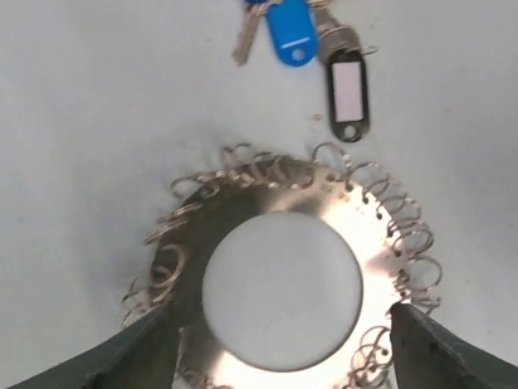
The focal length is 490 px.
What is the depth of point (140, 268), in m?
0.25
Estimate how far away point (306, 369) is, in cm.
26.7
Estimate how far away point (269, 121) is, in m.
0.26
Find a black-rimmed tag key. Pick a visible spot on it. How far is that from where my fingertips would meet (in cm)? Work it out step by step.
Where the fingertips would meet: at (282, 316), depth: about 14.9 cm
Black-rimmed tag key: at (350, 115), depth: about 26.0 cm
Ahead = object depth - fingertip depth = 26.0 - 14.9 = 11.1 cm
Right of the fingertips: about 3.5 cm
Down from the fingertips: about -9.3 cm
Total distance = sqrt(ahead^2 + right^2 + down^2) = sqrt(11.1^2 + 3.5^2 + (-9.3)^2) = 14.9 cm
